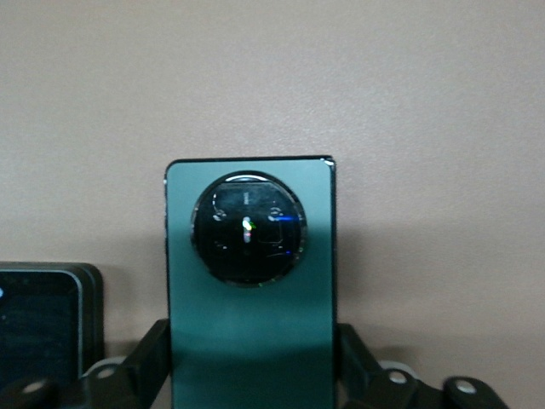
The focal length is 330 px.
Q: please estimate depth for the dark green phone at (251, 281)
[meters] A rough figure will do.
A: Around 0.13 m.
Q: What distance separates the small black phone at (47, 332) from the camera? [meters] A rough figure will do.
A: Somewhere near 0.13 m.
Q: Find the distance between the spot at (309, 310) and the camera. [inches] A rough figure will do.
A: Maybe 5 in.
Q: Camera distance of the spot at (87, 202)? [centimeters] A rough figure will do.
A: Maybe 15 cm.
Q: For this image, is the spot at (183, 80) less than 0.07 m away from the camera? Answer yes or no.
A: no
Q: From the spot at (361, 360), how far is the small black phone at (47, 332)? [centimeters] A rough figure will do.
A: Roughly 13 cm.
